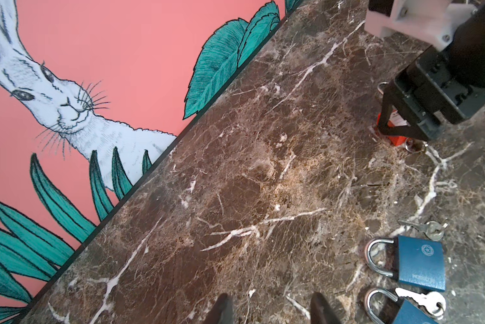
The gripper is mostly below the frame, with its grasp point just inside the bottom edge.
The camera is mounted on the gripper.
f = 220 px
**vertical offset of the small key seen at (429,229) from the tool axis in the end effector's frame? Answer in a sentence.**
The up/down offset of the small key seen at (429,229) from the tool axis, in the end effector's frame, is 64 millimeters down.

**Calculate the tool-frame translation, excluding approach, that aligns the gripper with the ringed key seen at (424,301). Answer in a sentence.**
In the gripper frame, pointing the fingers straight at the ringed key seen at (424,301) calls for a shift of 152 millimeters to the right and 104 millimeters down.

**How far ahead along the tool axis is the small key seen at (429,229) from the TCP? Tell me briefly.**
125 millimeters forward.

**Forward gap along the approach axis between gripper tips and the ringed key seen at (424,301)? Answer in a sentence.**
That'd be 75 millimeters.

